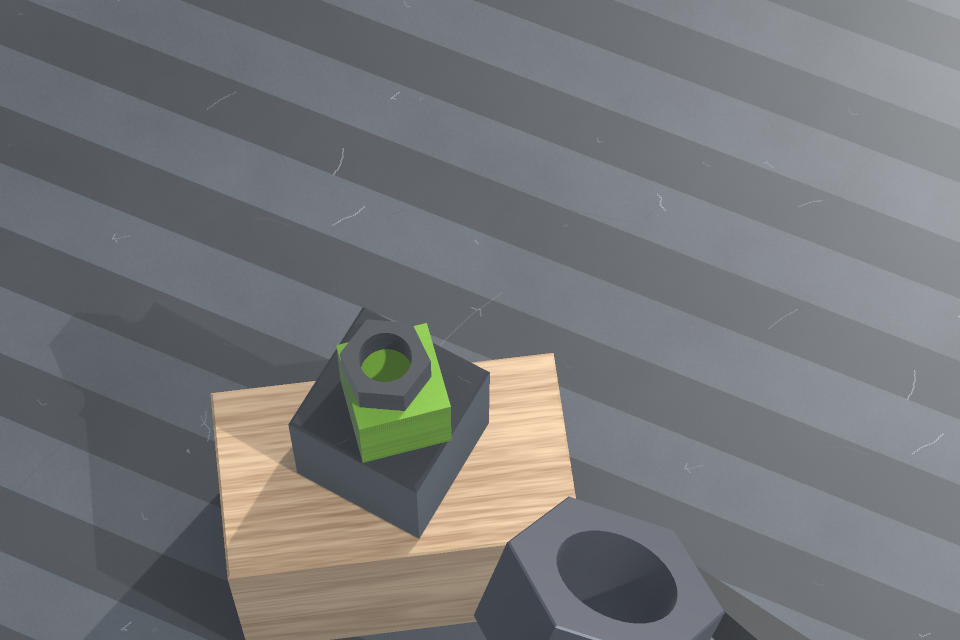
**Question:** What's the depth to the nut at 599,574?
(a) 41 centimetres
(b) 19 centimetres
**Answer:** a

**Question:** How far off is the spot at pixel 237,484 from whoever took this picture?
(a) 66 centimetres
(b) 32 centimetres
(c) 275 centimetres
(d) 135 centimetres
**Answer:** a

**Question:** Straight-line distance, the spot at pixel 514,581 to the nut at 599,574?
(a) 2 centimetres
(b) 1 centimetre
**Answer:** a

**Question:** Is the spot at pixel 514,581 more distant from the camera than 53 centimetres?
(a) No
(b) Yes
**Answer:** a

